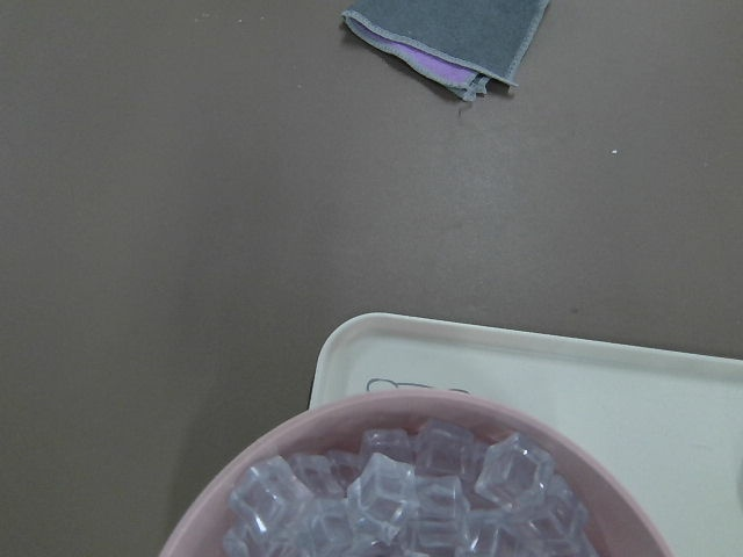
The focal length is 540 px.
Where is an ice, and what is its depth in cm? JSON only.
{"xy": [517, 469], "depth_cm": 21.7}
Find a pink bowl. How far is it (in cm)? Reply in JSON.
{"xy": [620, 530], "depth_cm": 21.0}
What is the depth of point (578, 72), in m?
0.40
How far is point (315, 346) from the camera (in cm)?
32.0
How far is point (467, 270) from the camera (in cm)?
33.9
